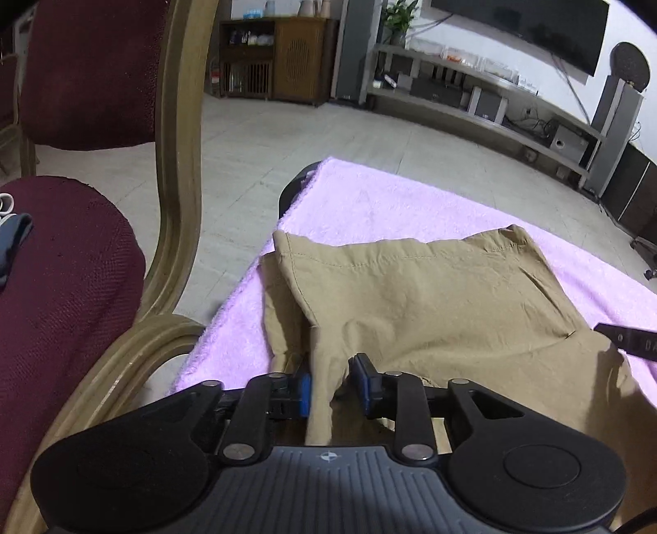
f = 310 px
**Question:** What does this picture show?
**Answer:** A black gripper reaches over a folded khaki garment on a lilac cloth, with a dark red chair to the left and a TV stand with speakers in the background.

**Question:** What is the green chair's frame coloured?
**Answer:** The chair is dark red, with a gold-brown frame.

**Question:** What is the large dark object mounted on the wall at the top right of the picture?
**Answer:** A flat-screen TV

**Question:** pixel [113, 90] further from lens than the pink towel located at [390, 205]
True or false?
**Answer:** False.

